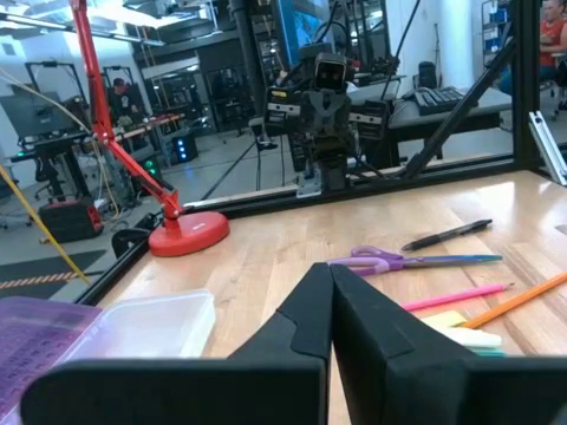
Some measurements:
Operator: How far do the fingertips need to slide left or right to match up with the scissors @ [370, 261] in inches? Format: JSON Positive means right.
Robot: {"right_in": 3.3}
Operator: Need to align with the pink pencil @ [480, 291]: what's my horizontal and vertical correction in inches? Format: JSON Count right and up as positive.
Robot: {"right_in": 7.0, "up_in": -6.0}
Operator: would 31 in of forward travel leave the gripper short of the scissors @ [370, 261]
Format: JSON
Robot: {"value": false}
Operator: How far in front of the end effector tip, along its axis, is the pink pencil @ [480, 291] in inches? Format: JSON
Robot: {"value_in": 9.7}
